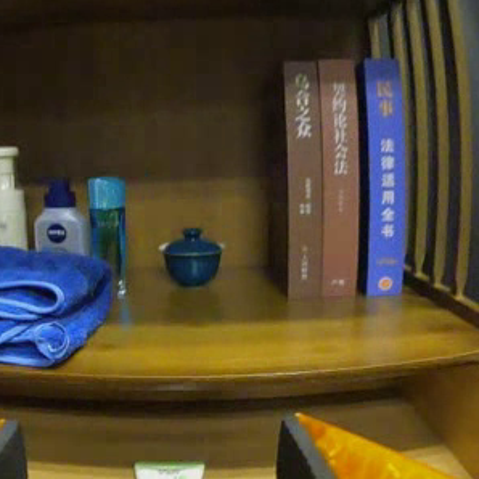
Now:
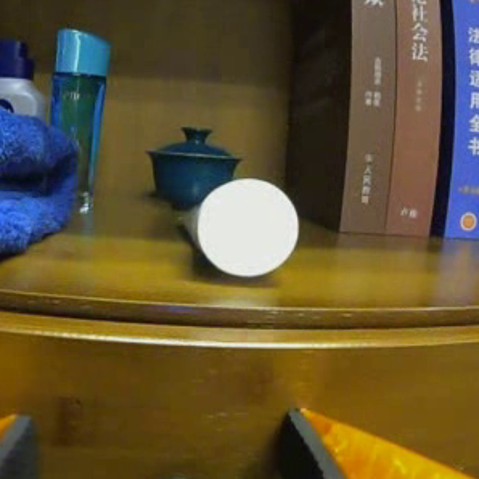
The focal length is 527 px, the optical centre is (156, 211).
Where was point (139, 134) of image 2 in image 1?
[154, 222]
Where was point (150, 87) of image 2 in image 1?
[159, 187]
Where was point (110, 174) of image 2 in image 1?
[136, 256]
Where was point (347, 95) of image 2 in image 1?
[287, 206]
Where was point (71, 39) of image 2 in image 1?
[99, 185]
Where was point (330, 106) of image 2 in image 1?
[282, 206]
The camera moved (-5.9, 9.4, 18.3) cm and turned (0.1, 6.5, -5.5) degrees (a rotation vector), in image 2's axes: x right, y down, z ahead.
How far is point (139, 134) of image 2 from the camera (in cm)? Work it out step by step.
Match in image 1: (154, 222)
Lens distortion: too large to triangulate
Depth ~ 48.7 cm
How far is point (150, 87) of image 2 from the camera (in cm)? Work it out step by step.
Match in image 1: (159, 187)
Lens distortion: too large to triangulate
Depth ~ 48.2 cm
